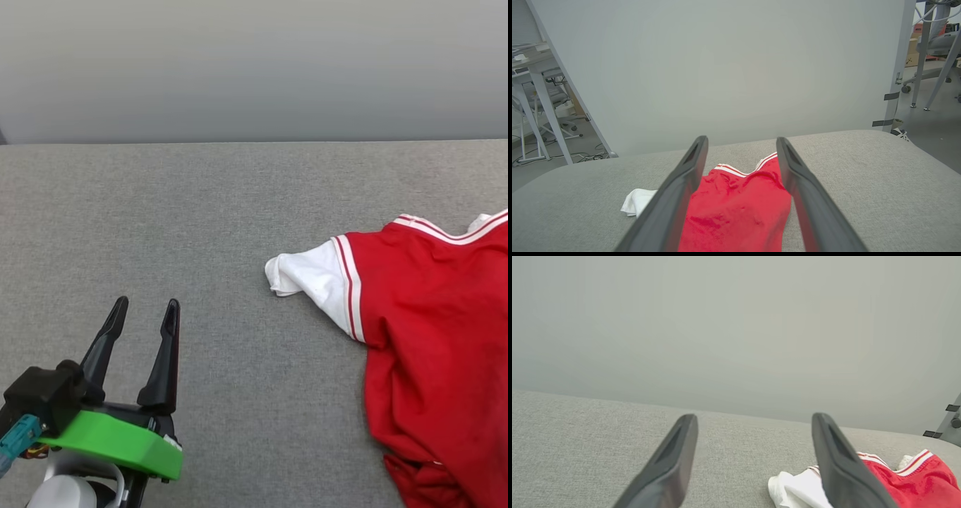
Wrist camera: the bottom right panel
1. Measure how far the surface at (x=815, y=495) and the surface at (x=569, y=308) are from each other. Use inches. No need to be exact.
23
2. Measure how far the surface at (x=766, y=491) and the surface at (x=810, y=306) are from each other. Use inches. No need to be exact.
18
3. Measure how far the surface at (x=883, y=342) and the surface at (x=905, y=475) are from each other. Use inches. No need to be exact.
16
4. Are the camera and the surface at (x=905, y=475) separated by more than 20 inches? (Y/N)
N
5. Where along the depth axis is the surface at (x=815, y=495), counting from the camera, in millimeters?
289
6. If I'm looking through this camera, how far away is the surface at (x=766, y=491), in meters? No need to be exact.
0.32
